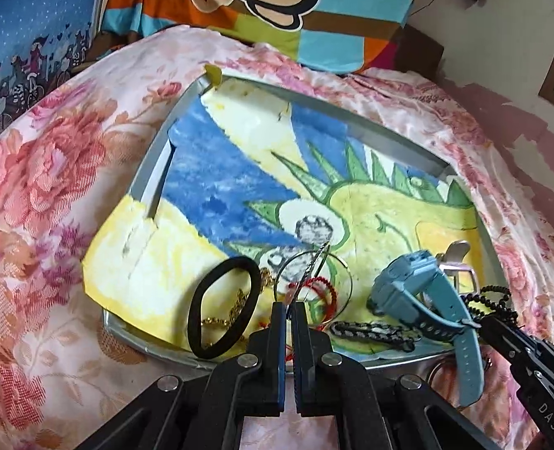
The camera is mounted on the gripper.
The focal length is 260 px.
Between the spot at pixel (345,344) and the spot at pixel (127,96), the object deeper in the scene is the spot at pixel (127,96).
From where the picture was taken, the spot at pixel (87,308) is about 10.6 centimeters away.
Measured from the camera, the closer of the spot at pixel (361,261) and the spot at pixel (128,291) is the spot at pixel (128,291).
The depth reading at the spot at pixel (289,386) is 11.6 centimeters.
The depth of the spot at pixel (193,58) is 28.8 centimeters.
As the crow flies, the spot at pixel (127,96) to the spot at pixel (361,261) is 27.5 centimeters.
